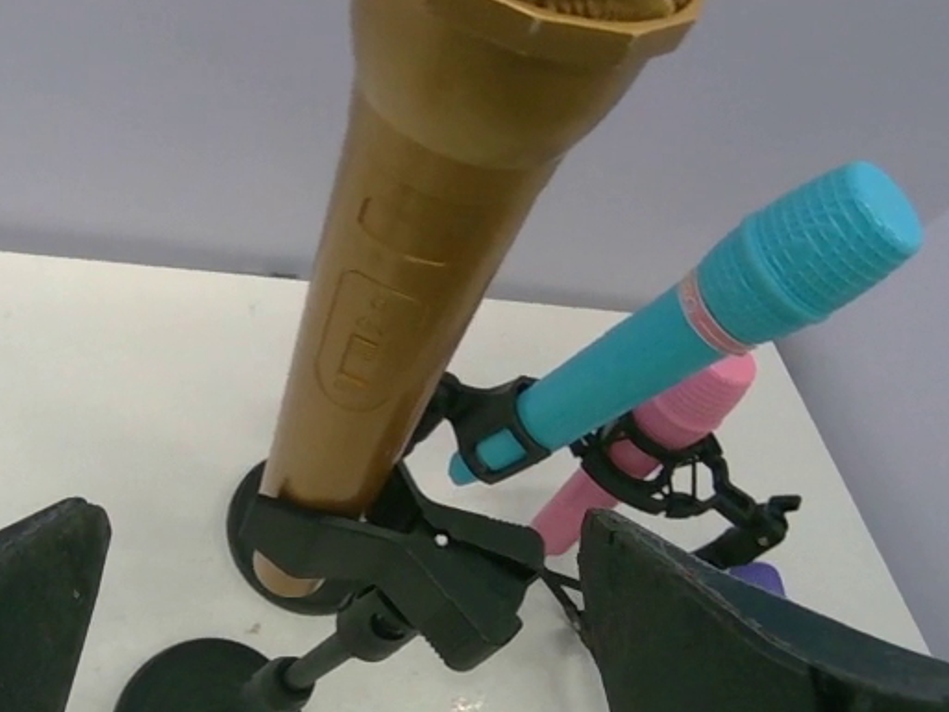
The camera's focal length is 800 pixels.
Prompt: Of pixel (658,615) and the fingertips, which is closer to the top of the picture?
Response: The fingertips are closer to the top edge than pixel (658,615).

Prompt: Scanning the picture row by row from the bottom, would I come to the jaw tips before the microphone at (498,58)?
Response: Yes.

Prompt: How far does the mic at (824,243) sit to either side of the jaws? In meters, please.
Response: From here, 0.150 m to the right.

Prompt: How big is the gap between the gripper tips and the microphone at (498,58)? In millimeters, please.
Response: That's about 84 mm.

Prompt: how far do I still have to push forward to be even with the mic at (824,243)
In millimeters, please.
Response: About 126 mm, forward only.

